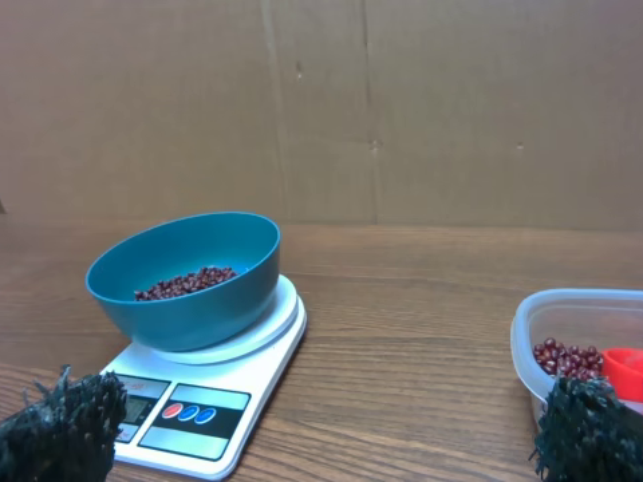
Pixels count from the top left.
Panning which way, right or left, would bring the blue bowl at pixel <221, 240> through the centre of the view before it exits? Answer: left
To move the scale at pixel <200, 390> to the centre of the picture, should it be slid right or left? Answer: right
